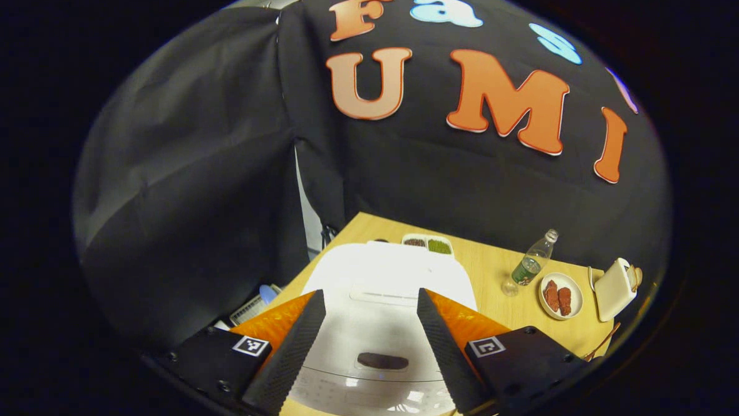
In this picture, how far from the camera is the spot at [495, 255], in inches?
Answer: ~21.2 in
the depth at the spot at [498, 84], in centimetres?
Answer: ~34.6 cm
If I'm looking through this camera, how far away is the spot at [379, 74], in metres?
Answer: ~0.504 m
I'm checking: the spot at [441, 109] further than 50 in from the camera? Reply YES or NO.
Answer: NO
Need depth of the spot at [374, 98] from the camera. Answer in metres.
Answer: ~0.563 m
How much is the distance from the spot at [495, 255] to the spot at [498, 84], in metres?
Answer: ~0.581 m
